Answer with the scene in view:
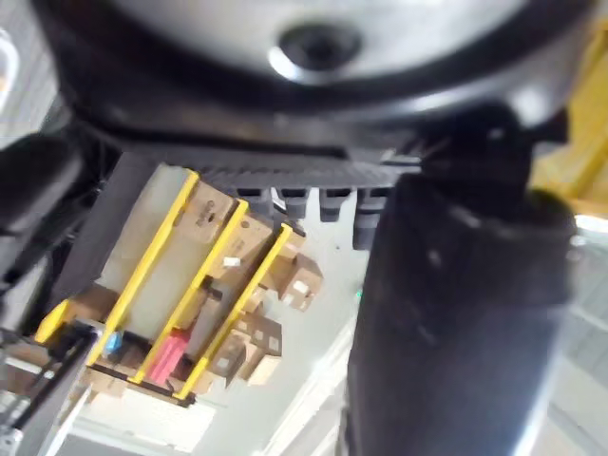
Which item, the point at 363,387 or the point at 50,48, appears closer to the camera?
the point at 50,48

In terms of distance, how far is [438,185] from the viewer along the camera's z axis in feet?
0.160

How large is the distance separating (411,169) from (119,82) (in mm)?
53

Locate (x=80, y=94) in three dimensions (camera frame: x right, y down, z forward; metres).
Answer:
(-0.040, -0.025, 0.047)

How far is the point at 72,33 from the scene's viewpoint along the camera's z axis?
4.0cm

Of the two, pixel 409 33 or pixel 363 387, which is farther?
pixel 363 387

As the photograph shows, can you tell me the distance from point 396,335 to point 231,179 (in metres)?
0.052

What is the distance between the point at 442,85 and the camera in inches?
1.70

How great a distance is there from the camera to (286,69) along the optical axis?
1.72 inches

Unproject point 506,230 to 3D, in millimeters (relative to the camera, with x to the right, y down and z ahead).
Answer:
(29, -2, 44)

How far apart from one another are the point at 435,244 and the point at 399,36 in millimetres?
31

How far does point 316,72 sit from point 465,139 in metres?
0.027

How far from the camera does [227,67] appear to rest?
0.044 metres

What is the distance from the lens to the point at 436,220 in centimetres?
4.7

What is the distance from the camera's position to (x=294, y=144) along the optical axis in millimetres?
51

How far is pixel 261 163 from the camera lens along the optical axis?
5.7cm

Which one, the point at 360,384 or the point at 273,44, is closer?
the point at 273,44

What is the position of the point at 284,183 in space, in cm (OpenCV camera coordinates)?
(-1.0, -1.8, 8.6)

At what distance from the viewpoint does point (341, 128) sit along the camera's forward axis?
4.9 cm
